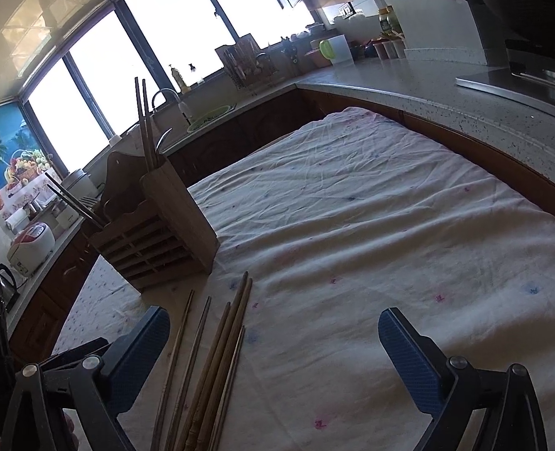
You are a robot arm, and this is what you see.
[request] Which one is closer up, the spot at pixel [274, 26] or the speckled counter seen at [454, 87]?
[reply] The speckled counter seen at [454, 87].
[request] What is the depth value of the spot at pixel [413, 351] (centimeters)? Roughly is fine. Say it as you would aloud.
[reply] Seven centimetres.
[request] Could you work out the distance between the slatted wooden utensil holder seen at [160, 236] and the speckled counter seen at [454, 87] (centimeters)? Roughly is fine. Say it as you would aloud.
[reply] Forty-nine centimetres.
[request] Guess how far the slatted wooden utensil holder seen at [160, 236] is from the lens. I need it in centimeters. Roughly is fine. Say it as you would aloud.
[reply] Twenty-seven centimetres.
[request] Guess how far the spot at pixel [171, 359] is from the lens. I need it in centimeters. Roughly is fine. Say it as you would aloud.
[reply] Twenty-one centimetres.
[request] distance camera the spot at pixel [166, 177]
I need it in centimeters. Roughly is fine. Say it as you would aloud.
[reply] Twenty-seven centimetres.
